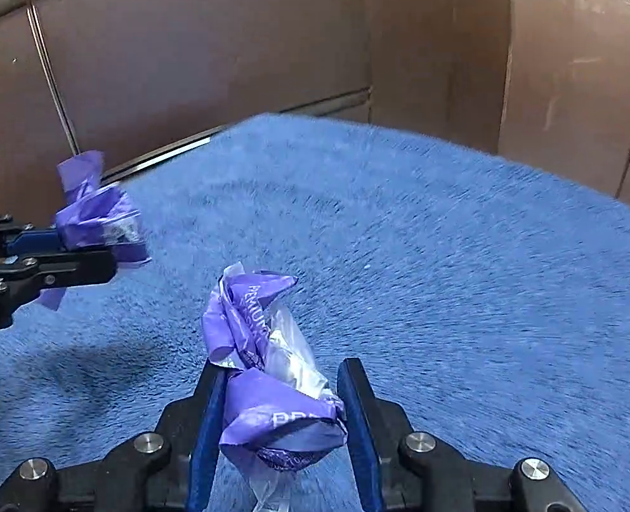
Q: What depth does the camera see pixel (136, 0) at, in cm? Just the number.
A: 42.2
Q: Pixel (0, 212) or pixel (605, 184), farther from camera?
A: pixel (605, 184)
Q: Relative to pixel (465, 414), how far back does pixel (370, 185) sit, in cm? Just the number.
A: 17.9
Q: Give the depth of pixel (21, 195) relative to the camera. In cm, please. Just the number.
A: 46.0
